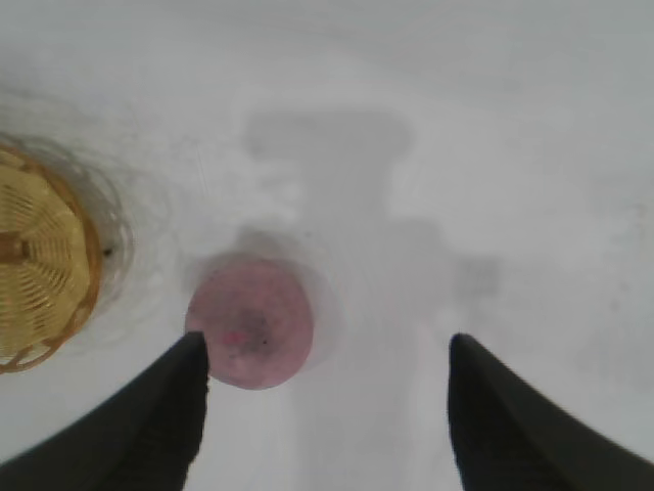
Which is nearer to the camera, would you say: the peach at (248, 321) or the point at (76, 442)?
The point at (76, 442)
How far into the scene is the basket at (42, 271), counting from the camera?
11.1 inches
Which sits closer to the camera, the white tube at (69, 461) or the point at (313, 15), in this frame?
Not in view
